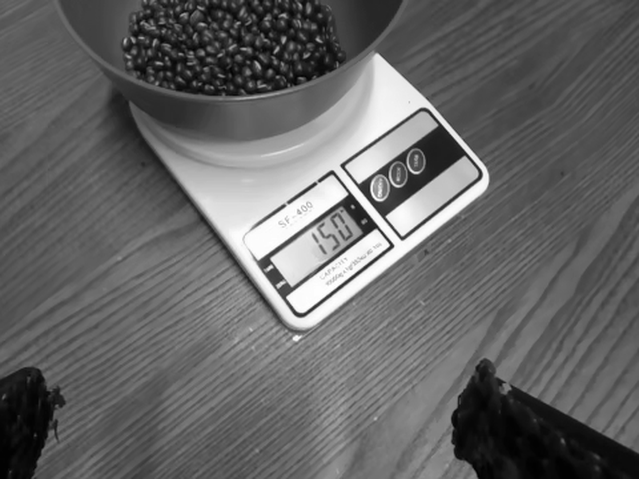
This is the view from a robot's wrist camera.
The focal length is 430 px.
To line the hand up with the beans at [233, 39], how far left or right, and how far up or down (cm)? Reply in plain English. I'd say 1.5 cm left and 6.7 cm up.
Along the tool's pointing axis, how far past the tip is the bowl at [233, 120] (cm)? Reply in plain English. Something like 12.3 cm.
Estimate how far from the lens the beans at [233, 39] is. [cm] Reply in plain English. Close to 23.2 cm.
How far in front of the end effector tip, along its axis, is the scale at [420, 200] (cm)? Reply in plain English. 16.3 cm along the approach axis.
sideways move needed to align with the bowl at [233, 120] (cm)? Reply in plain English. Around 1.2 cm left.
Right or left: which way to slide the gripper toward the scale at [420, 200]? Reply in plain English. I'd say right.
